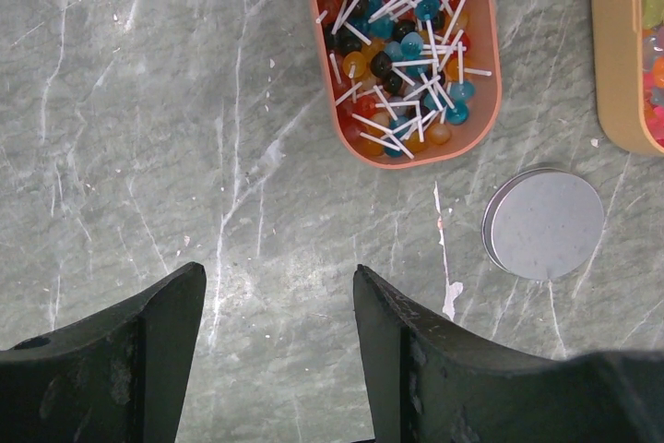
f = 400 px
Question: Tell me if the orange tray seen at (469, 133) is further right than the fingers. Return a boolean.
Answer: True

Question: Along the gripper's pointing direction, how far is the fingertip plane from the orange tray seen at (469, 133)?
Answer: 5.0 inches

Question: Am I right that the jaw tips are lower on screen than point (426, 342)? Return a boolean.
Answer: False

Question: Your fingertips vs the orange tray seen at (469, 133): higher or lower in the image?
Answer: Lower

